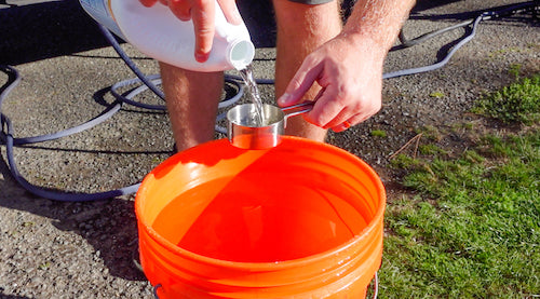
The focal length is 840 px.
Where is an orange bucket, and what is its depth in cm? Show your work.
Pixel: (260, 223)
Edge pixels: (139, 226), (381, 221)
Span in the image = √((381 − 139)² + (226 − 221)²) = 242 px
Actual span ≈ 31.1 cm
Depth = focal length × actual span ÷ span in the image = 840 × 31.1 ÷ 242 = 108.0 cm
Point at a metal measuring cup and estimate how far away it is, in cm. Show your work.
Pixel: (264, 131)
Edge pixels: (227, 134), (312, 107)
Span in the image = √((312 − 227)² + (134 − 107)²) = 89 px
Actual span ≈ 10.7 cm
Depth = focal length × actual span ÷ span in the image = 840 × 10.7 ÷ 89 = 101.0 cm
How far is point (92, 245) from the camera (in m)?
1.421
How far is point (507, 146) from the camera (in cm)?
167.8
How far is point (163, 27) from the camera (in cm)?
106.5
